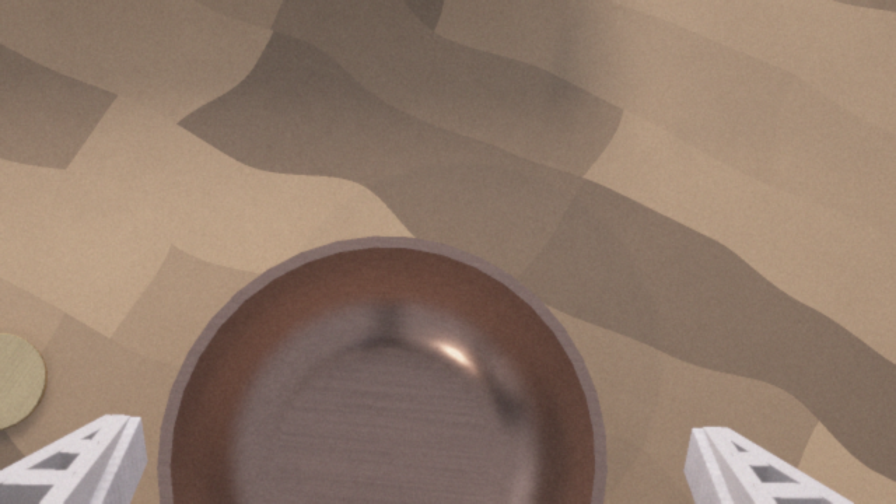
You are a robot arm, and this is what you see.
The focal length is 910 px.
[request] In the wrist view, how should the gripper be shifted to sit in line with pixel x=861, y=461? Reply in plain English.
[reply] 4.8in right and 3.4in down.
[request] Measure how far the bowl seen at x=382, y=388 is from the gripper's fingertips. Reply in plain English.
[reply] The bowl is 4.6in away.
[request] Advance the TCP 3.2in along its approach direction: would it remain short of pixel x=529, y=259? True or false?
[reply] True.
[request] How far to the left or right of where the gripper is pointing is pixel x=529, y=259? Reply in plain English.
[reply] Around 1.2in right.
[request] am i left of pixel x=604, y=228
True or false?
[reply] True.
